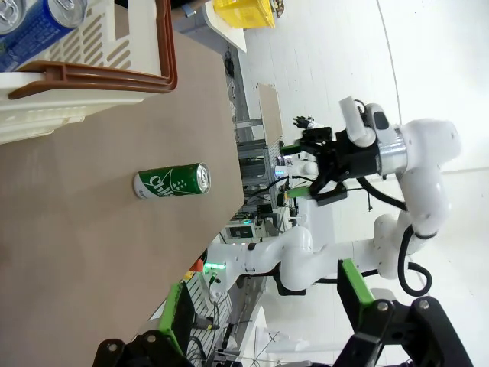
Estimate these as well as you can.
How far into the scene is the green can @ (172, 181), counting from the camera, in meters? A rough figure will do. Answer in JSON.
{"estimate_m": 0.44}
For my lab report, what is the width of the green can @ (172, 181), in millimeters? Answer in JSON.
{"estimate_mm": 49}
